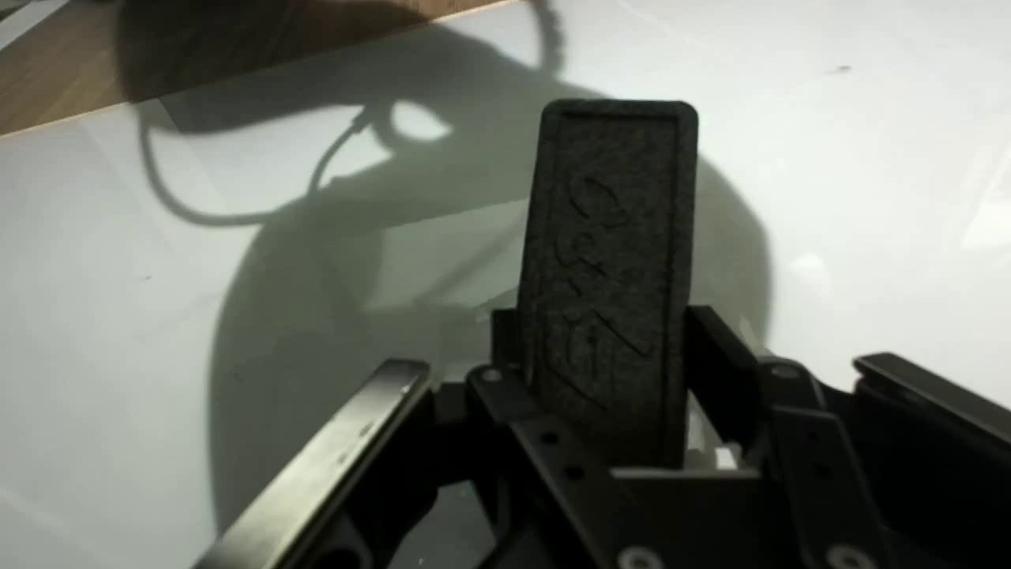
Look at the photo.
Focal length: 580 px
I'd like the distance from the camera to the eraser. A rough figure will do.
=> 17 cm
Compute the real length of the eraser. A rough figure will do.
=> 11 cm
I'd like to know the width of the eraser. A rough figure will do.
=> 5 cm
